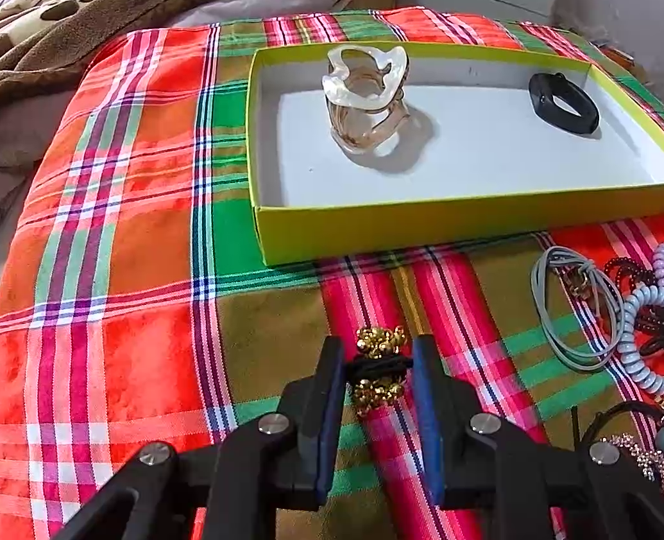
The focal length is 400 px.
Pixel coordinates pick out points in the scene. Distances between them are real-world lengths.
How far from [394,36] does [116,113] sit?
0.230 metres

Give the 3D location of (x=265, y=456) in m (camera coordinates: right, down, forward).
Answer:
(-0.014, 0.036, 0.070)

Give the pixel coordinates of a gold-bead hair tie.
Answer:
(379, 340)

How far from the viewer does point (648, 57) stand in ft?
2.900

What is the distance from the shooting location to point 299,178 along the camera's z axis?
0.197m

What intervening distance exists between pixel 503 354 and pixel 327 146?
14.2 cm

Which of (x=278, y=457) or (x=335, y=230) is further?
(x=335, y=230)

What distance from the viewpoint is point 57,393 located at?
0.417ft

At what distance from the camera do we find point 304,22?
320 mm

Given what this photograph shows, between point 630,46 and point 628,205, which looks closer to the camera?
point 628,205

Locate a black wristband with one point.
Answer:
[563,102]

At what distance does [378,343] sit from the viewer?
12.8cm

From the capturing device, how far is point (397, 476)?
0.121 m

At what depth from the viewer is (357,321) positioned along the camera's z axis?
6.05 inches

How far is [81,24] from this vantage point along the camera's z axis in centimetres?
34.2

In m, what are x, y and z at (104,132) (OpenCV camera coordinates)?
(-0.153, -0.087, 0.219)

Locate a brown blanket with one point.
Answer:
(61, 17)

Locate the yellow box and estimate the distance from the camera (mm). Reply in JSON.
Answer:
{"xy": [447, 227], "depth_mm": 163}

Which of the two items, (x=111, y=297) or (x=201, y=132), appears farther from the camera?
(x=201, y=132)

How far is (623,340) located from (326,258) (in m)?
0.138

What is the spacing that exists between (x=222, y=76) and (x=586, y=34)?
119.5 cm
